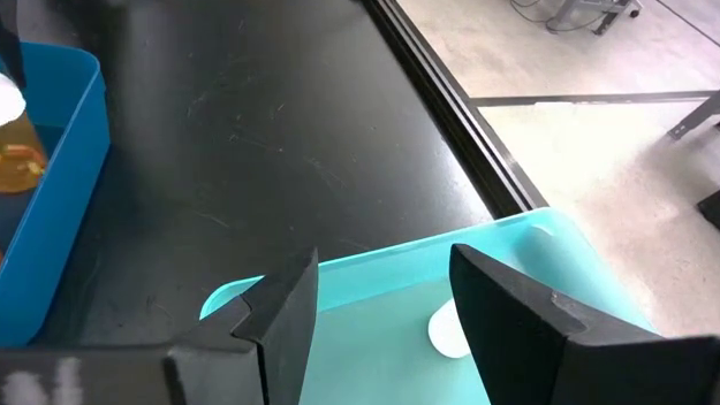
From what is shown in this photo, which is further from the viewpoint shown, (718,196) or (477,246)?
(718,196)

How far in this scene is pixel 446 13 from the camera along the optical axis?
2552 mm

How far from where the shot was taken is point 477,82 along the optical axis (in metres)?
2.129

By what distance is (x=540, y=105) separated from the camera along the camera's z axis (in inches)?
85.19

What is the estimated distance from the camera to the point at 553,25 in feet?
9.265

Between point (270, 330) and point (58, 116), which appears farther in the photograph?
point (58, 116)

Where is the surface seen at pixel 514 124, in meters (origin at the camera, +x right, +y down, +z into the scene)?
(0.817, -0.412, 1.979)

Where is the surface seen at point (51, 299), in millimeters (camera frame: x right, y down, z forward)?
(-171, 54, 203)

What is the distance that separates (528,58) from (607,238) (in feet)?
4.548

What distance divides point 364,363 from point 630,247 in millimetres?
1874

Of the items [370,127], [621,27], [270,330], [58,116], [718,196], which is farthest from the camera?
[621,27]

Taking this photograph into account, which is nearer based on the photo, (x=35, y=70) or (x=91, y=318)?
(x=91, y=318)

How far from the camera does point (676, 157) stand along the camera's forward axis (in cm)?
222.5

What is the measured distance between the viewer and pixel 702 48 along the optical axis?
3434 millimetres

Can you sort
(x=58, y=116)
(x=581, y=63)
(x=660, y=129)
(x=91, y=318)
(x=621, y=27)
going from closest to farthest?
(x=91, y=318) < (x=58, y=116) < (x=660, y=129) < (x=581, y=63) < (x=621, y=27)

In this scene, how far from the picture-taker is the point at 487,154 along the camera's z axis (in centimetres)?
36.8

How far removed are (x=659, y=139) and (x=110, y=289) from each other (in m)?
2.907

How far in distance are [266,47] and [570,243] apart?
1.142 feet

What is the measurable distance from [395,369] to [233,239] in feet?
0.462

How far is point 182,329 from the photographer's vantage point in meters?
0.221

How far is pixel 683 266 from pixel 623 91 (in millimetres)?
1404

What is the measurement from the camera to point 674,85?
9.244 feet

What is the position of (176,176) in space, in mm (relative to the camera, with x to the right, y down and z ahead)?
(-139, -20, 281)
